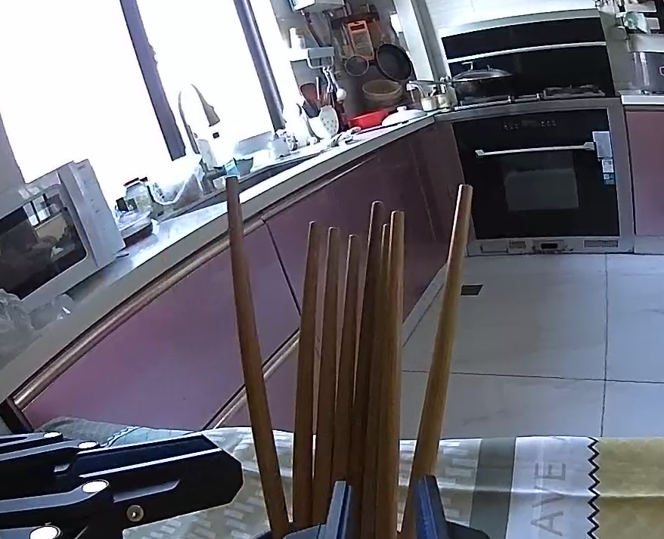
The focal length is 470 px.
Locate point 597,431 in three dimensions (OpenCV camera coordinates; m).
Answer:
(0.743, 0.422, 1.085)

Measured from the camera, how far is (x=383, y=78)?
8.499 ft

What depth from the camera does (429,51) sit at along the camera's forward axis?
2.503m

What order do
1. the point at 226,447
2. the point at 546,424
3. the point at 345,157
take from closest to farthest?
the point at 226,447 → the point at 546,424 → the point at 345,157

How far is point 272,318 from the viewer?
113.5cm

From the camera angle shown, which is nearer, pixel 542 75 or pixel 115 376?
pixel 115 376

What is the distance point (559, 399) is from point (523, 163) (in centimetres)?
124.6

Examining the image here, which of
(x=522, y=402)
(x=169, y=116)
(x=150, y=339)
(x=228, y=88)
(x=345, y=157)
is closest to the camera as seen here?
(x=150, y=339)

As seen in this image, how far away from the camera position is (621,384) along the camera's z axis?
3.999 feet

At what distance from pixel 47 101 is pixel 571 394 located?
1.944m

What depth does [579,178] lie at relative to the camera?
77.00 inches

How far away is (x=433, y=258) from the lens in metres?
2.128

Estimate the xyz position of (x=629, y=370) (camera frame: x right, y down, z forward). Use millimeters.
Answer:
(960, 284, 1255)

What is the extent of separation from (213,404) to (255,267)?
0.337m

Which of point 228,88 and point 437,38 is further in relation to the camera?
point 437,38

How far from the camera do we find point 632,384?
1.200 m

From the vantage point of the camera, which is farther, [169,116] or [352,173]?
[169,116]

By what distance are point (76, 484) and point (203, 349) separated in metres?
0.847

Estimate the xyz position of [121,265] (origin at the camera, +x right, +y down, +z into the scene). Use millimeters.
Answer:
(-441, -27, 910)

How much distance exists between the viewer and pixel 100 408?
2.350 ft

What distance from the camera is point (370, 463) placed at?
143 mm

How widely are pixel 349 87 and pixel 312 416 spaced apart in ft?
8.483

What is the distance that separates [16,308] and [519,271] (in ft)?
6.719
